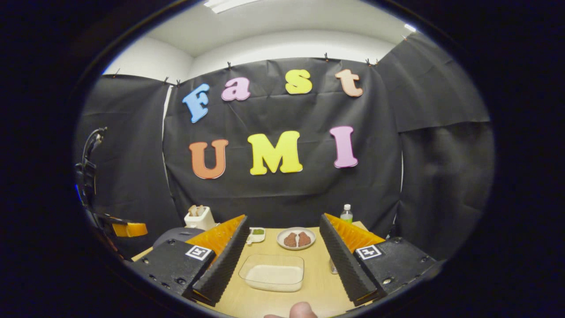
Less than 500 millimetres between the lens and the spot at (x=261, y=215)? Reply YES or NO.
NO.

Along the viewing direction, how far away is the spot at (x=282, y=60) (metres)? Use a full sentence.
The camera is separated from the spot at (x=282, y=60) by 0.906 metres.

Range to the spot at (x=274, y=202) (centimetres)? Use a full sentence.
Measured from the camera, the spot at (x=274, y=202) is 92.9 centimetres away.

